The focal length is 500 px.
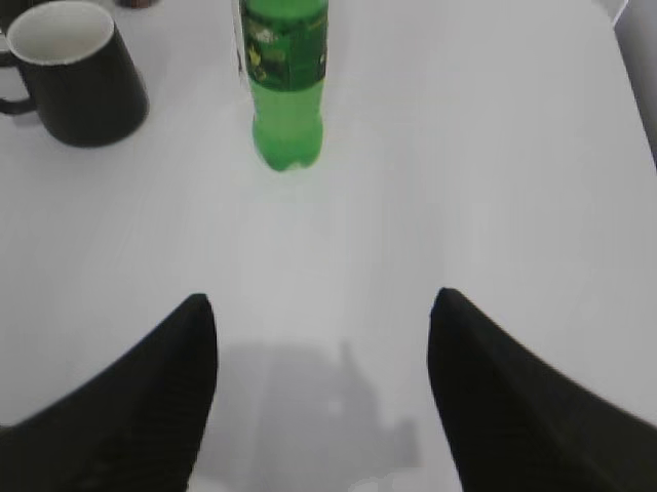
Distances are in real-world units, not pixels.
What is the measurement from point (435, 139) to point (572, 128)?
0.422ft

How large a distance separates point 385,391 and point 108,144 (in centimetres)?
30.1

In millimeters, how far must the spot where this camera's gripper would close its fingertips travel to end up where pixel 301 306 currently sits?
240

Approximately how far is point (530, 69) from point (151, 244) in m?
0.395

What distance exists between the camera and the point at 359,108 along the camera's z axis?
467 millimetres

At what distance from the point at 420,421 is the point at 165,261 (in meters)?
0.210

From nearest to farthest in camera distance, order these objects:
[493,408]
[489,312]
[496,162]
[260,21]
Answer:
[493,408] < [260,21] < [489,312] < [496,162]

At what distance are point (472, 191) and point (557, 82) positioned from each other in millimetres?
171

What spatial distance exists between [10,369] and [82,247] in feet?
0.307

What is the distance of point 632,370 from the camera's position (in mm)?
345

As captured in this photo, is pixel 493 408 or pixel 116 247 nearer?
pixel 493 408

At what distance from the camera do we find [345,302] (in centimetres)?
36.1

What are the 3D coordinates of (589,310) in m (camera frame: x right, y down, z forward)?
(0.187, 0.060, 0.368)

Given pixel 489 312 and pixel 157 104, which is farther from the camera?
pixel 157 104

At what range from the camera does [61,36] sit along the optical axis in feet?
1.345

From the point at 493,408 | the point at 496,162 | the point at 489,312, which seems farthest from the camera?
the point at 496,162

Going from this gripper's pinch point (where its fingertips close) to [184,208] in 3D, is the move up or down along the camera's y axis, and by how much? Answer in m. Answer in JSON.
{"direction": "up", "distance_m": 0.040}

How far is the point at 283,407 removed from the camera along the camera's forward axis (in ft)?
1.055

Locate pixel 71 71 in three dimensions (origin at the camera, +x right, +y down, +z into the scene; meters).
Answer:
(-0.186, -0.112, 0.364)

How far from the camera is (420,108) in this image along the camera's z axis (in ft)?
1.541

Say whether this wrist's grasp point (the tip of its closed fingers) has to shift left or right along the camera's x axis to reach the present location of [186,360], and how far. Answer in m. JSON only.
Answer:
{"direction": "left", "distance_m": 0.027}

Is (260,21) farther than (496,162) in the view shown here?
No

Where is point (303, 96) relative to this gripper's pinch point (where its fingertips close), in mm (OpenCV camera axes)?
(-16, -108, 197)

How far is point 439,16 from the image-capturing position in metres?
0.545

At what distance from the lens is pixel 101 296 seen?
356 millimetres

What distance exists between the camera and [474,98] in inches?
18.87

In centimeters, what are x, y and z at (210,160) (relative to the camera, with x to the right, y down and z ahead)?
(-10.1, -5.7, 42.6)
